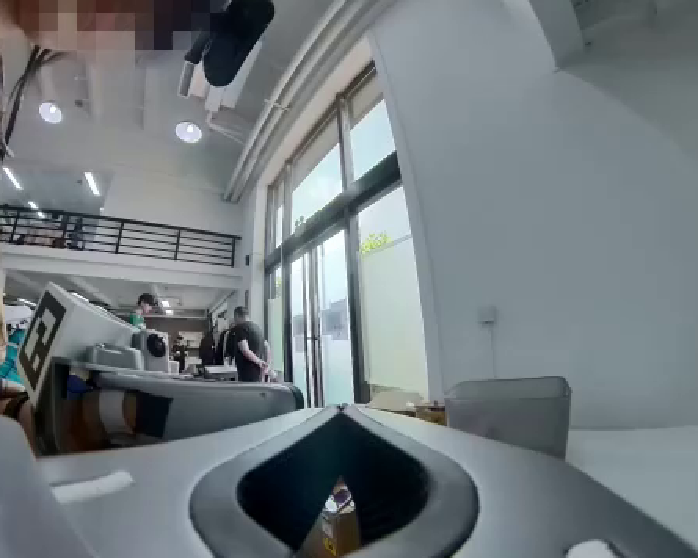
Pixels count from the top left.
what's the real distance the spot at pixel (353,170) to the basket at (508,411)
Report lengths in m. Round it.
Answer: 2.8 m
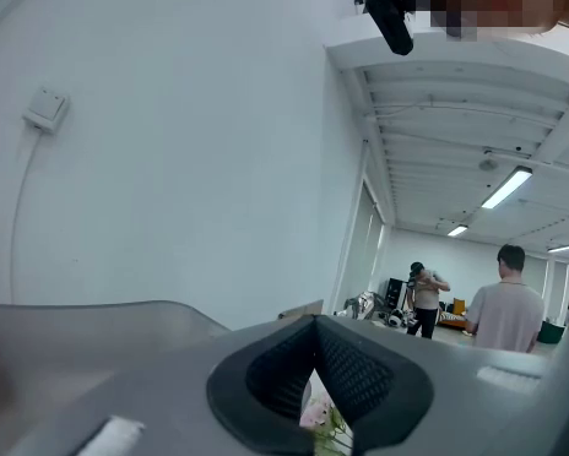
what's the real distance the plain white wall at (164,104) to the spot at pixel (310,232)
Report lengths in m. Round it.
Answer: 1.0 m
